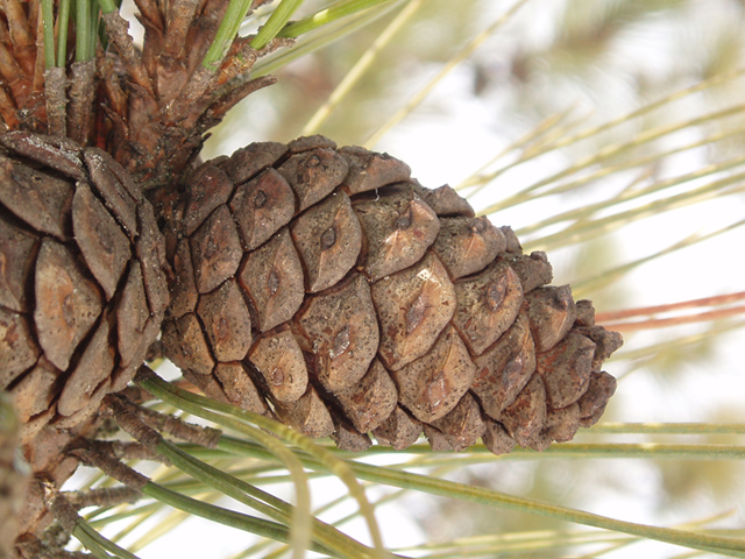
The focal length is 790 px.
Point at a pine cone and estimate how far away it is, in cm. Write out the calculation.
Position in the image: (373, 308)
Edge pixels: (167, 231), (610, 395)
Size in the image = √((610 - 167)² + (395 - 231)²) = 472 px
Real size ≈ 6.3 cm
Distance = focal length · real size / size in the image = 790 · 6.3 / 472 = 10.5 cm
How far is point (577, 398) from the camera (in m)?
0.11
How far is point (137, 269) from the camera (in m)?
0.10
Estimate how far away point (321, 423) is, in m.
0.10
